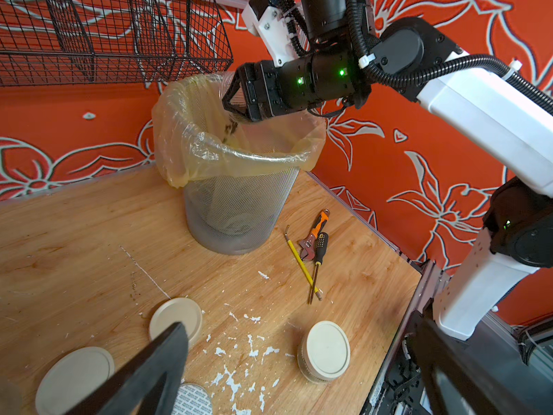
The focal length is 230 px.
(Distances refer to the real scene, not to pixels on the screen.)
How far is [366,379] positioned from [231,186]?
1.419 feet

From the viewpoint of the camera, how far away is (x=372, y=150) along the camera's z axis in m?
0.728

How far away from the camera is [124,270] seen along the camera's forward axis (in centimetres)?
47.8

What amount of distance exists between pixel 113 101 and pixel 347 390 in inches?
28.80

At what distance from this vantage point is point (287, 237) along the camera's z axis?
622 millimetres

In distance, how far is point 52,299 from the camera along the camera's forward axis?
42.3cm

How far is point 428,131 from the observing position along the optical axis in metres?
0.596

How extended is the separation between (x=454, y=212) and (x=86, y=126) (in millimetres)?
931

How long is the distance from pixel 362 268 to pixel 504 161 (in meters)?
0.431

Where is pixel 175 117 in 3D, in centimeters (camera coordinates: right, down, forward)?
(-14.1, -12.0, 34.4)

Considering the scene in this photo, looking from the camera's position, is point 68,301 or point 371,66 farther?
point 68,301

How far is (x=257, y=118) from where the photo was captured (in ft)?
1.106

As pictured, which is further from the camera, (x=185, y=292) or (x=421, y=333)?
(x=185, y=292)

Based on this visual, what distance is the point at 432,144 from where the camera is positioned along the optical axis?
0.598 m

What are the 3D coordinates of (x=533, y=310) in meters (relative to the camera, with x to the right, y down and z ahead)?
(0.694, 0.260, 0.565)

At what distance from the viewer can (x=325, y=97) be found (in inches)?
11.64

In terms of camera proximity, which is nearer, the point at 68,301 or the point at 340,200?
the point at 68,301
